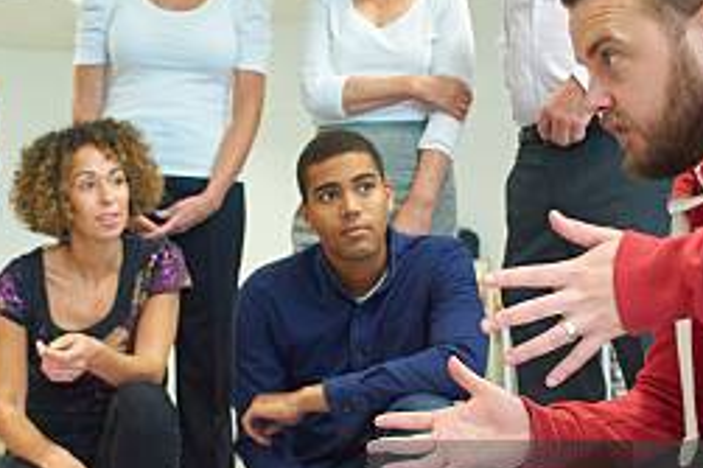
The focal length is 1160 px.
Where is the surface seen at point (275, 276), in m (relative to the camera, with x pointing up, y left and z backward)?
(-0.08, 0.15, -2.29)

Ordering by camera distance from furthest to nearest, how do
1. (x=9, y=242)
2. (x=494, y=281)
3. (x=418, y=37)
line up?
(x=9, y=242) > (x=418, y=37) > (x=494, y=281)

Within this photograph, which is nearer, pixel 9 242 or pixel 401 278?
pixel 401 278

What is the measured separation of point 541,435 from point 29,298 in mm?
1280

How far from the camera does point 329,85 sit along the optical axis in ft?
8.65

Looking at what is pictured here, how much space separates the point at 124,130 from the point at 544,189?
876 mm

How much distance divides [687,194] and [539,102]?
1.09 m

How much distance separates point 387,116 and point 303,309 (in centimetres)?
57

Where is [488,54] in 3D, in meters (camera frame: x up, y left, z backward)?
(1.07, -0.81, -7.29)

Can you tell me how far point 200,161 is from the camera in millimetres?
2568

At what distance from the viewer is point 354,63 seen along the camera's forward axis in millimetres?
2663

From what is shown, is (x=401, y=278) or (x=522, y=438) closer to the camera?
(x=522, y=438)

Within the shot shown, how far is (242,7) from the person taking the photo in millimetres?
2677

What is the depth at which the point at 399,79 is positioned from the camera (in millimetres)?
2591

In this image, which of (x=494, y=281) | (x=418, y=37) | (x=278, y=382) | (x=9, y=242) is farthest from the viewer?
(x=9, y=242)

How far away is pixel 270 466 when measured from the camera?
214cm

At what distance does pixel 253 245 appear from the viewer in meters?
7.62

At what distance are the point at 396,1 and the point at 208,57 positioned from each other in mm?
444

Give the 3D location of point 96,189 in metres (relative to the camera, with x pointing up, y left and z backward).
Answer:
(0.09, 0.51, -2.29)

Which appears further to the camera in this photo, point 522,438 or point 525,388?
point 525,388

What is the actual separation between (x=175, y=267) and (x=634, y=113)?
130 centimetres

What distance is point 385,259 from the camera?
2.27m

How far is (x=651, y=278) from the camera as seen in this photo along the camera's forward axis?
1.12 m
